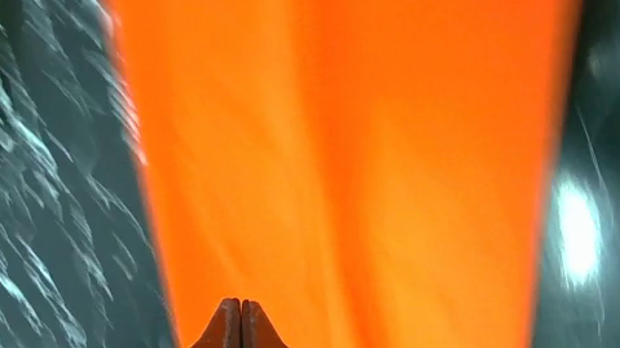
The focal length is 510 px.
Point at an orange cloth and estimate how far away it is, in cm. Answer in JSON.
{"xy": [348, 92], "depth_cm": 22.5}
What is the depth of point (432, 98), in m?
0.211
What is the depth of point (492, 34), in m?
0.191
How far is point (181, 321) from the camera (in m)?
0.355
